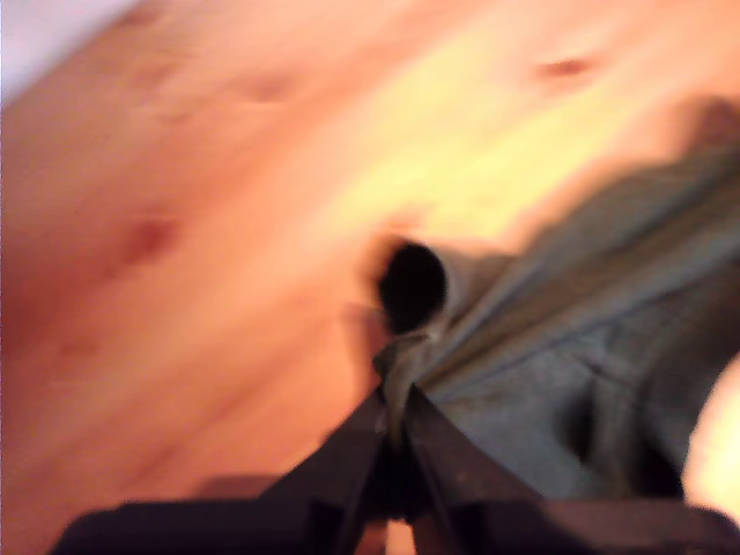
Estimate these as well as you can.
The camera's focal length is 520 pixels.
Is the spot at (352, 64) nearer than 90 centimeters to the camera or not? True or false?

true

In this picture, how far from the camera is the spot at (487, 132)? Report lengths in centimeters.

36.0

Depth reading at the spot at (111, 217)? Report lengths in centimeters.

40.9

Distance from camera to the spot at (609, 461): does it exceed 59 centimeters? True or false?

false

